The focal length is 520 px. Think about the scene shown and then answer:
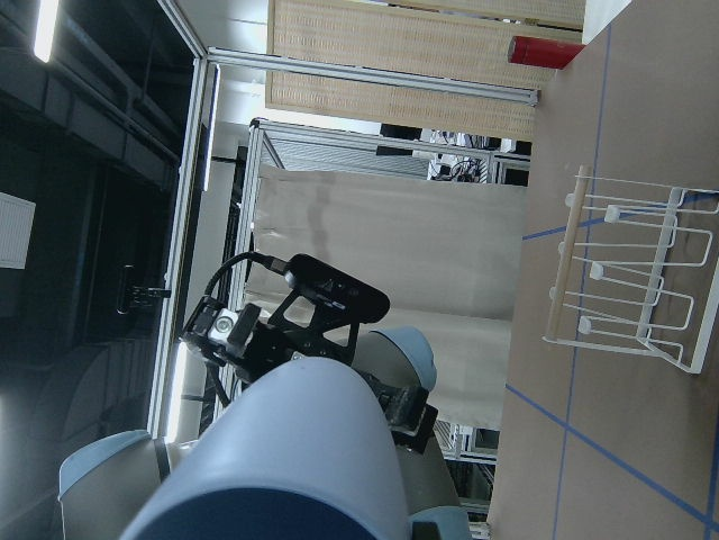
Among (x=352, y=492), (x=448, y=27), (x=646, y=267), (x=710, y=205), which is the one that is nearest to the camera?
(x=352, y=492)

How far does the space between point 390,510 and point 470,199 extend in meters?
1.904

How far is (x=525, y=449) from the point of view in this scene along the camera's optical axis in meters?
1.207

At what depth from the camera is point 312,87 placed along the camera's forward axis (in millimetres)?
1877

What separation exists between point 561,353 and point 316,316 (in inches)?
31.60

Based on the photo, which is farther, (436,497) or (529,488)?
(529,488)

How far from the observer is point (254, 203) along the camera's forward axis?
6.618 feet

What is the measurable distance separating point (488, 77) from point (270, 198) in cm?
90.6

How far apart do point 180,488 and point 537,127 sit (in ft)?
4.678

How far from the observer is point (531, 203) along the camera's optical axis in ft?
4.453

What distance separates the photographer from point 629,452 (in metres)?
0.784

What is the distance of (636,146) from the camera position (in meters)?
0.865

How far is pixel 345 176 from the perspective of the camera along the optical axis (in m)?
1.995

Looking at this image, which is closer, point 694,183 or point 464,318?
point 694,183

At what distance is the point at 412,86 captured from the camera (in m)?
1.385

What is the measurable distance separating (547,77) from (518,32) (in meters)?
0.183

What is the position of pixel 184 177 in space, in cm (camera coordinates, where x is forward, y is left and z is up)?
(141.7, 47.8, 24.9)

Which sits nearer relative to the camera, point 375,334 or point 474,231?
point 375,334

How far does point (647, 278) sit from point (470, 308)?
3.775 feet

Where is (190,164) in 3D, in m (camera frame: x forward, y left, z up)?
(1.420, 0.464, 0.283)

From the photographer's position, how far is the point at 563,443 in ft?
3.316

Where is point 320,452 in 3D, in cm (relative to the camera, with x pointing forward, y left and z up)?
(12.3, 0.9, -4.4)

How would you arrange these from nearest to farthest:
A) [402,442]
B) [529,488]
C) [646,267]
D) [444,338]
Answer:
[402,442], [646,267], [529,488], [444,338]
